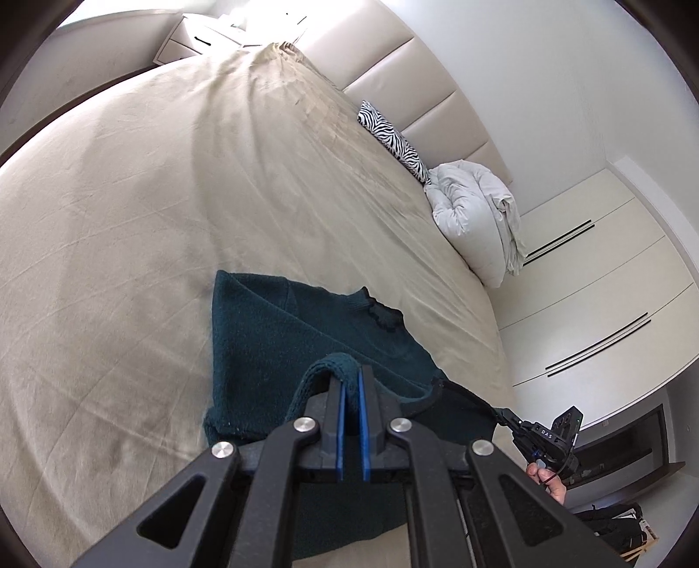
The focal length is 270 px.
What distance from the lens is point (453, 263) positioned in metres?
1.08

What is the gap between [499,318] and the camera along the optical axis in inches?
76.47

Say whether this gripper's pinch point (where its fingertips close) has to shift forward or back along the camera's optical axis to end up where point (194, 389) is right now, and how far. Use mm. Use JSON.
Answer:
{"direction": "forward", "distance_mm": 46}

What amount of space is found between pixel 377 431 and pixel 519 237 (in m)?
1.50

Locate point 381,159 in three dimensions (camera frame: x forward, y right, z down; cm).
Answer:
(104.3, 13.9, -62.2)

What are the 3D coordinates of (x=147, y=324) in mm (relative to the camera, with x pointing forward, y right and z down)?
(165, -159, 18)

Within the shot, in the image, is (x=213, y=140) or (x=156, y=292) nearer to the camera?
(x=156, y=292)

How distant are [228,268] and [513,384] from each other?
6.723 feet

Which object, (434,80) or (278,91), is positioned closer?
(278,91)

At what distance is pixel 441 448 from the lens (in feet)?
0.21

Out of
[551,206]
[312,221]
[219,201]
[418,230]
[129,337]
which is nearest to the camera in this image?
[129,337]

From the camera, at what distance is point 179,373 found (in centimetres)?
17.3

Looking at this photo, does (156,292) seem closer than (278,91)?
Yes

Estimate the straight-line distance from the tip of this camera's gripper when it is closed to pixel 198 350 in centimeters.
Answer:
14.1

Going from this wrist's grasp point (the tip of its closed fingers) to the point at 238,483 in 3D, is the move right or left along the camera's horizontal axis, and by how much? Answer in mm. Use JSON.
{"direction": "left", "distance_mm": 31}

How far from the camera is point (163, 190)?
0.21 m

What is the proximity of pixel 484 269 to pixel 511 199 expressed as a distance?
1.385 ft

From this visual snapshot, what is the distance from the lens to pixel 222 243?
259 mm

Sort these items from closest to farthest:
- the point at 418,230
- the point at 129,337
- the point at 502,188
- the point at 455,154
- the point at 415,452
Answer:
the point at 415,452 → the point at 129,337 → the point at 418,230 → the point at 502,188 → the point at 455,154

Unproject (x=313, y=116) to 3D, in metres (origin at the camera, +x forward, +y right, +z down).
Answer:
(0.681, -0.112, -0.581)

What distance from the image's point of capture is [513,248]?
4.196 ft

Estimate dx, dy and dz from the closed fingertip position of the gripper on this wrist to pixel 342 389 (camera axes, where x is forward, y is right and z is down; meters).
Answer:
(-0.028, -0.003, 0.000)

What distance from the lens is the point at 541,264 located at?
1.80m

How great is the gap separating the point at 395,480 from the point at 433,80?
1.80 meters

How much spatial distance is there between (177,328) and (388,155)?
130.8 cm

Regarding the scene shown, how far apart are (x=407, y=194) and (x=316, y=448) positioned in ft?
3.75

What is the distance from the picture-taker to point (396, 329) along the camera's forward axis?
1.495ft
